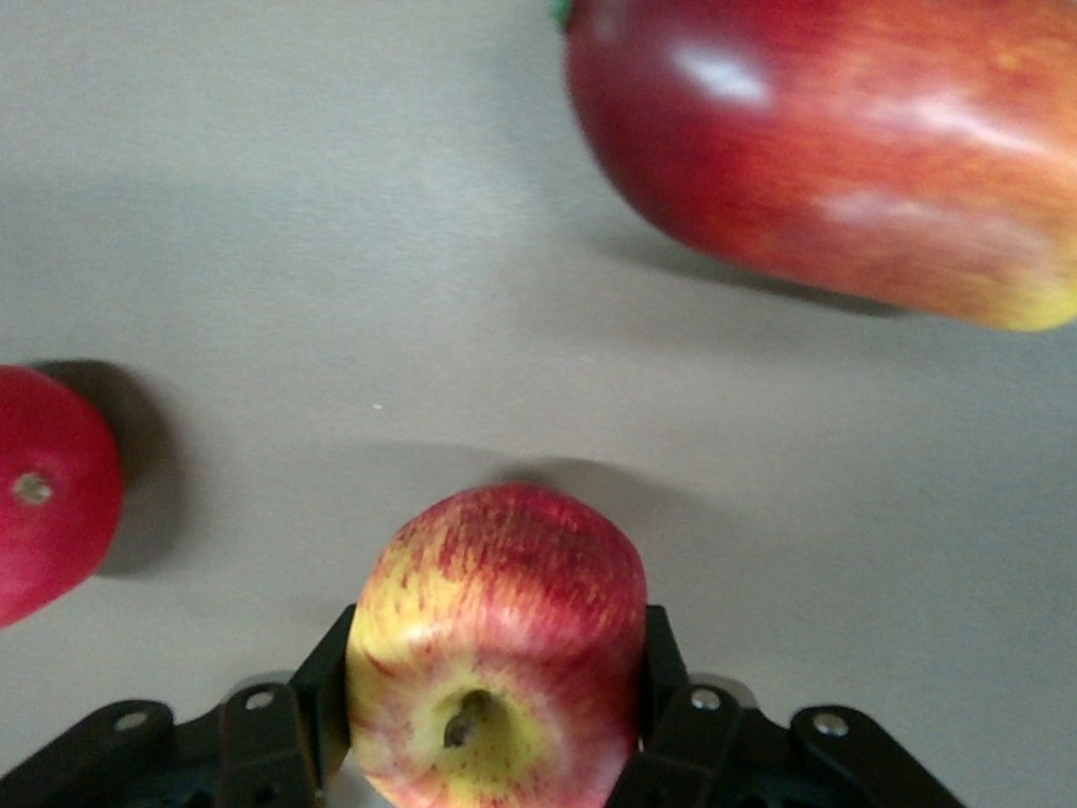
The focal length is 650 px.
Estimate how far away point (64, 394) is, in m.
0.182
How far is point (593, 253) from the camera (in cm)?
17.5
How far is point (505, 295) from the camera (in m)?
0.181
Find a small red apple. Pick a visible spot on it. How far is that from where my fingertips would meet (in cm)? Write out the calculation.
Where the fingertips would meet: pixel (502, 657), depth ~ 16.4 cm
Small red apple: pixel (61, 480), depth ~ 17.1 cm
Forward = object depth - fingertip depth = 17.1 - 16.4 = 0.7 cm
Right of the fingertips ~ -11.7 cm
Down from the fingertips ~ -4.4 cm
Distance = sqrt(forward**2 + right**2 + down**2) = sqrt(0.7**2 + (-11.7)**2 + (-4.4)**2) = 12.5 cm
